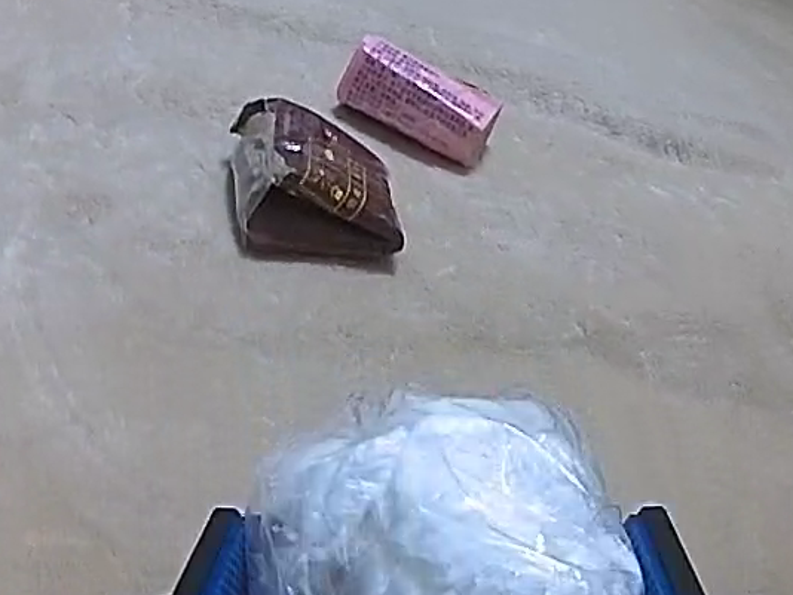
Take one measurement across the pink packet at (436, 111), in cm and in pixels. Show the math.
Physical size ≈ 6.6 cm
Edges: (346, 66), (490, 138)
Apparent size = √((490 - 346)² + (138 - 66)²) = 161 px
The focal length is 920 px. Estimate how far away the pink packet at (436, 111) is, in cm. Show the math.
Depth = focal length × physical size / apparent size = 920 × 6.6 / 161 = 37.7 cm
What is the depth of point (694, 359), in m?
0.331
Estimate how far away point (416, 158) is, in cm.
37.2
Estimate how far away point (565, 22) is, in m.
0.558
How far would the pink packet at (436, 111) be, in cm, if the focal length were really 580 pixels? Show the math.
Depth = focal length × physical size / apparent size = 580 × 6.6 / 161 = 23.8 cm
